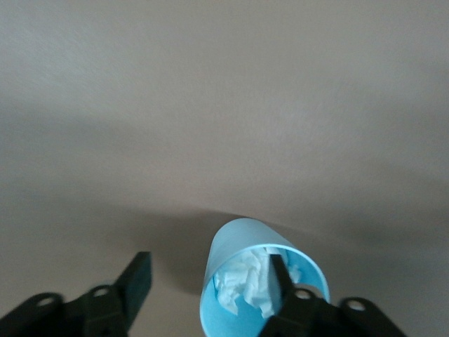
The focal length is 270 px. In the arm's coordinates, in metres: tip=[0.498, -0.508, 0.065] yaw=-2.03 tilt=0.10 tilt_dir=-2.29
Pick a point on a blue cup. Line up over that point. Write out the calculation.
Blue cup: at (243, 234)
Spot straight below the gripper: (209, 274)
Gap right in the picture ≈ 0.024 m
Gap up in the picture ≈ 0.016 m
Picture right, in the arm's axes = (cos(yaw), sin(yaw)) = (cos(-2.03), sin(-2.03)) = (-0.443, -0.896)
Picture up, in the arm's axes = (-sin(yaw), cos(yaw)) = (0.896, -0.443)
Move = gap right × picture right + gap up × picture up = 0.024 × (-0.443, -0.896) + 0.016 × (0.896, -0.443) = (0.004, -0.029) m
Target = tip + move = (0.498, -0.508) + (0.004, -0.029) = (0.502, -0.537) m
Length of the move = √(0.004² + (-0.029)²) = 0.029 m
Lined up before moving (within 0.02 m)? 0.029 ≥ 0.02, so no
